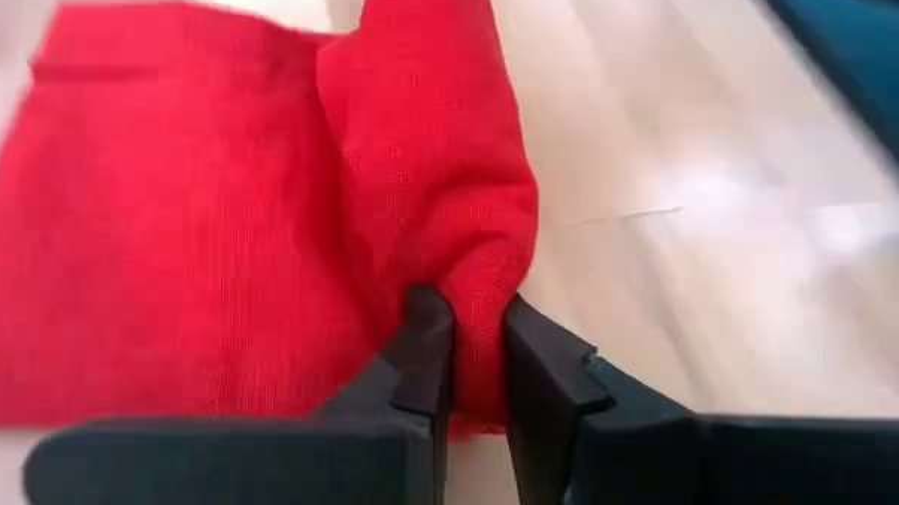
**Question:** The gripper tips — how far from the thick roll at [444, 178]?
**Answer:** 3.5 cm

